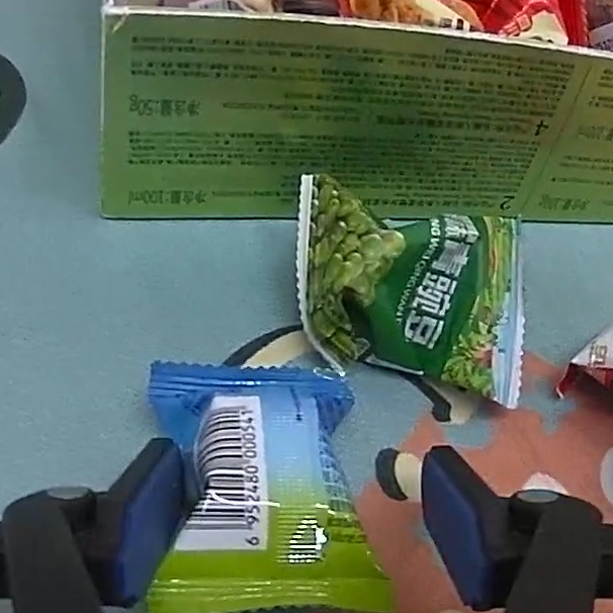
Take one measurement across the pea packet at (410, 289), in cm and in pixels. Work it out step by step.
Actual span ≈ 6.0 cm
Opposite edges: (297, 264), (522, 315)
Span in the image = √((522 − 297)² + (315 − 264)²) = 231 px
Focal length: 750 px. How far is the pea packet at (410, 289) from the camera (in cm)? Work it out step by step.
Depth = focal length × actual span ÷ span in the image = 750 × 6.0 ÷ 231 = 19.5 cm
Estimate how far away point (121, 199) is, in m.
0.21
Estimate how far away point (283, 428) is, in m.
0.15
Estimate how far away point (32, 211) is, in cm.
21.3
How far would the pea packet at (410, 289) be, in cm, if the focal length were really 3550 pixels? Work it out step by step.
Depth = focal length × actual span ÷ span in the image = 3550 × 6.0 ÷ 231 = 92.2 cm
